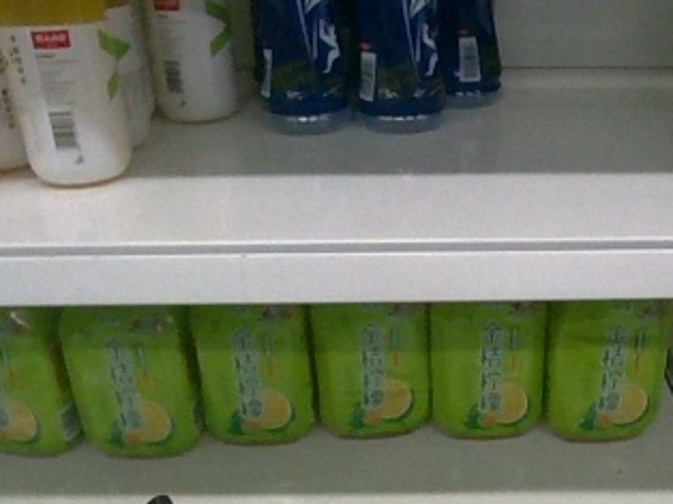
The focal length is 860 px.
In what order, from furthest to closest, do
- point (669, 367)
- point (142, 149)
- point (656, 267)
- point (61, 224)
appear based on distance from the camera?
point (669, 367) > point (142, 149) > point (61, 224) > point (656, 267)

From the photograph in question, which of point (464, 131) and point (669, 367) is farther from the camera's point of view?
point (669, 367)

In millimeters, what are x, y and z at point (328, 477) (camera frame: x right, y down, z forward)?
(-6, 189, 710)

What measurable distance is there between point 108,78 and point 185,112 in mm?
141

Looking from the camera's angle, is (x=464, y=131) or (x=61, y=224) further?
(x=464, y=131)

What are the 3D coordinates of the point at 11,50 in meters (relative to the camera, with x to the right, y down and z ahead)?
(-0.195, -0.122, 0.562)

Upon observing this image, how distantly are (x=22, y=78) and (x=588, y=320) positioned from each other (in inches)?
17.19

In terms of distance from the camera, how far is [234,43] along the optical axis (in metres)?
0.758

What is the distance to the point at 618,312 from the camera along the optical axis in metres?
0.659

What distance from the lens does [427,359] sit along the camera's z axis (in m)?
0.721

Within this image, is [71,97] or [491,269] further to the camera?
[71,97]

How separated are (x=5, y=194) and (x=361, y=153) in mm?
242

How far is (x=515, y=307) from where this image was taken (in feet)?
2.229

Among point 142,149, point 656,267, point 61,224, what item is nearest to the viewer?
point 656,267

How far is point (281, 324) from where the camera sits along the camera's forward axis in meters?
0.704

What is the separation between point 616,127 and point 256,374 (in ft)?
1.167

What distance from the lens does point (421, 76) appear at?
671 millimetres

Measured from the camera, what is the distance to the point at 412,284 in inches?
19.45

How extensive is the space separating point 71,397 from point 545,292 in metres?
0.441

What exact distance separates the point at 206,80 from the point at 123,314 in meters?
0.197

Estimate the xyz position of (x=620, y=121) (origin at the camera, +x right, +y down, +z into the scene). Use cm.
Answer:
(23.5, -10.9, 69.5)

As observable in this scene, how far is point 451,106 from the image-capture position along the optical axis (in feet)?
2.413

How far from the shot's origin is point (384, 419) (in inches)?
28.99
